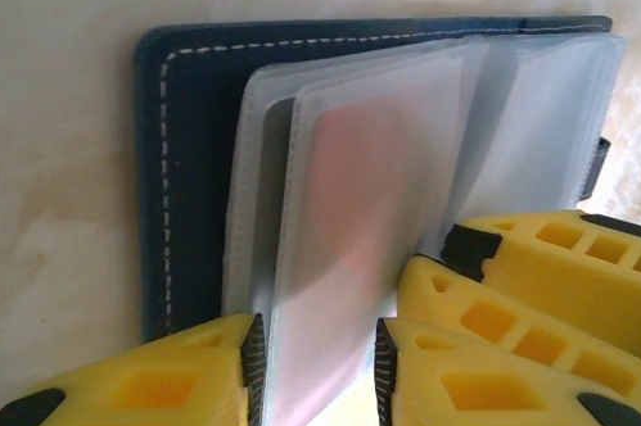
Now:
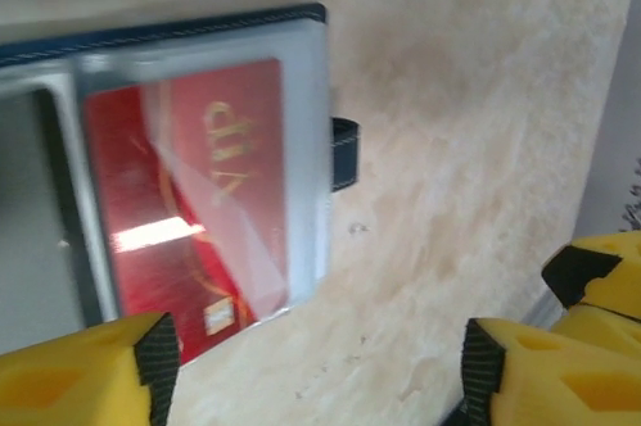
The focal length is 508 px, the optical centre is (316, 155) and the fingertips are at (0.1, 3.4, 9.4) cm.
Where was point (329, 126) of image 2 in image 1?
[596, 143]
